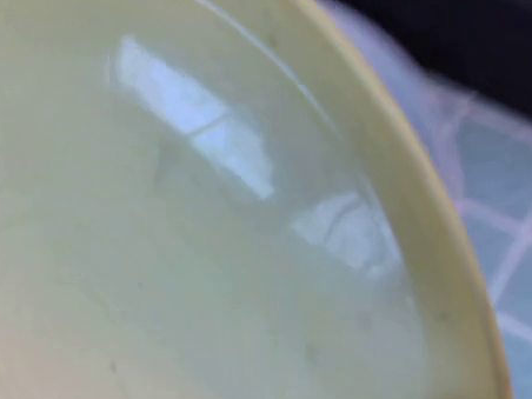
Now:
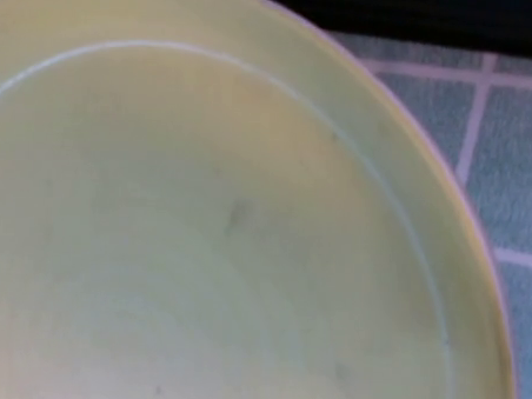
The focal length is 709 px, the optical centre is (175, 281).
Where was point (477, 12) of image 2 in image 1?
[503, 82]
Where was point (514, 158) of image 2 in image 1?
[492, 165]
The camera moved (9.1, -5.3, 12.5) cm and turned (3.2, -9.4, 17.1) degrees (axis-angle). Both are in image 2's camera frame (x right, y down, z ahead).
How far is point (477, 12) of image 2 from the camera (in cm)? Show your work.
Match in image 1: (503, 82)
Lens distortion: small
Without the rotation = (503, 82) rotated by (-3.2, 9.4, -17.1) degrees = (572, -3)
Disparity in x = 572 - 477 = 95 px
Pixels from centre = 572 - 175 = 397 px
Depth = (focal length * move right - pixels from centre * move ahead) / disparity = (709 * 9.1 - 397 * 12.5) / 95 = (6451.9 - 4962.5) / 95 = 1489.4 / 95 = 15.7 cm
